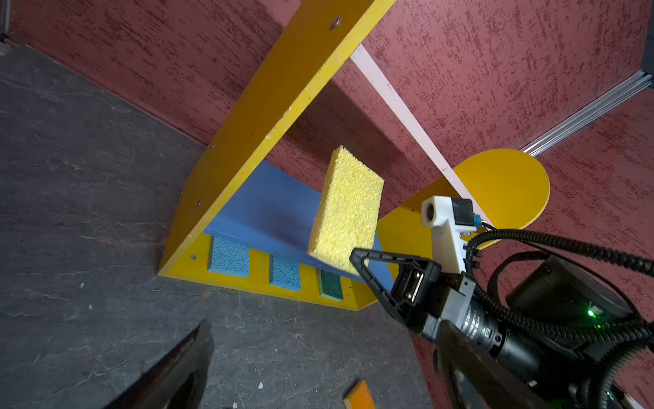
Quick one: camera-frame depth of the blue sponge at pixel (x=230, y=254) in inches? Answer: about 17.4 inches
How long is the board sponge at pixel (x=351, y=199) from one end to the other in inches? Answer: about 4.7 inches
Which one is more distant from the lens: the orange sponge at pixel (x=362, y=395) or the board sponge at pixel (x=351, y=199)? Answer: the orange sponge
